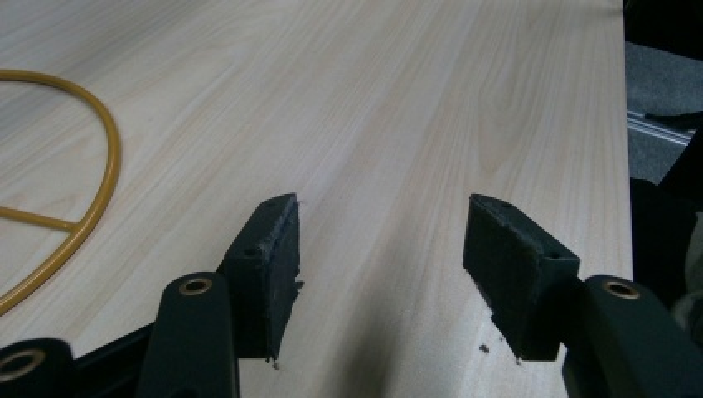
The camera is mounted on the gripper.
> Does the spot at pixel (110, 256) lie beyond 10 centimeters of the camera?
Yes
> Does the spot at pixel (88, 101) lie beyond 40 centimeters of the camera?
No
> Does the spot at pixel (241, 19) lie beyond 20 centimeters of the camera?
Yes
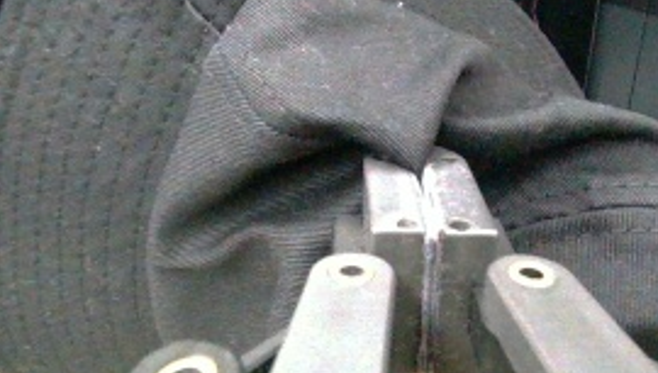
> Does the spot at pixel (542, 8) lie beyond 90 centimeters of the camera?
Yes
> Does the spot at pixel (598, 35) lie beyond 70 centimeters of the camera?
Yes
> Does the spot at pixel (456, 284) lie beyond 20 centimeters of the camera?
No
